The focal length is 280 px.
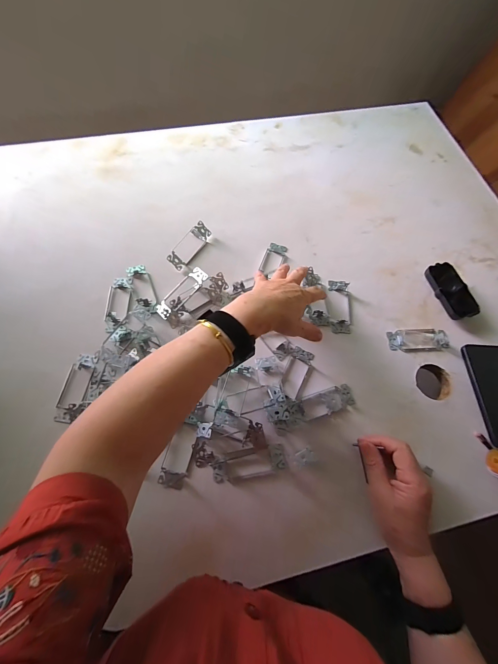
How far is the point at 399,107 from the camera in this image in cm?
71.7

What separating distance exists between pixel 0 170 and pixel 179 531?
79.2 cm

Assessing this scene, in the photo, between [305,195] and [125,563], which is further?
[305,195]

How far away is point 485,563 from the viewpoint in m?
0.73

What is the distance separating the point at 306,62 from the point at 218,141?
1138mm

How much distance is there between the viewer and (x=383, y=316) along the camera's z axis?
1.633 feet

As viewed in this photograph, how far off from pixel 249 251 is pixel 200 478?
0.40 metres

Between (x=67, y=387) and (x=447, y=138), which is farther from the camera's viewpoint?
(x=447, y=138)

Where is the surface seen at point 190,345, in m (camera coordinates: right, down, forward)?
(-0.063, 0.014, 0.296)

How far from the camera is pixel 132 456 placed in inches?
9.92

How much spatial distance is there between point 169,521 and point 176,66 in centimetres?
166.8

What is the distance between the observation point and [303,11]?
3.891 feet

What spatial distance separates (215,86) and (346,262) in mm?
1361

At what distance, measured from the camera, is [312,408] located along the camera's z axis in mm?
428

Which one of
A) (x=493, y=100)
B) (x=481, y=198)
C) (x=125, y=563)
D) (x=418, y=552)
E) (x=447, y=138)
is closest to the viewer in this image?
(x=125, y=563)

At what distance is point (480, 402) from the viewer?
424 millimetres

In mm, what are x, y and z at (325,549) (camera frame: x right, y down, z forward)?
(100, 285, 361)

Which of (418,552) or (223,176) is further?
(223,176)

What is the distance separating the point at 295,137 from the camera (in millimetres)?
663

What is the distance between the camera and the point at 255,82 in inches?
54.31

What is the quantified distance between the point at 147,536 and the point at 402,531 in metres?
0.32

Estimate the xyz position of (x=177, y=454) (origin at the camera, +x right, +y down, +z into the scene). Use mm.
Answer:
(-105, 180, 404)

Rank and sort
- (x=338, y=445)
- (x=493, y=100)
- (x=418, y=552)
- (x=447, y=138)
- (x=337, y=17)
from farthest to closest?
(x=337, y=17), (x=493, y=100), (x=447, y=138), (x=338, y=445), (x=418, y=552)
